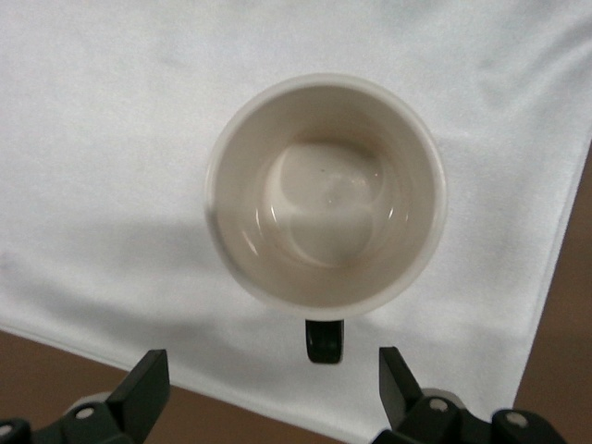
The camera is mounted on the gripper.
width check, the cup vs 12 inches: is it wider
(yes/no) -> No.
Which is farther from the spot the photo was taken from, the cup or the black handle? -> The cup.
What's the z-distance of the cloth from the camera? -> Around 9.4 inches.
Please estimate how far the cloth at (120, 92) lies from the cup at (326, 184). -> Around 6.0 inches.
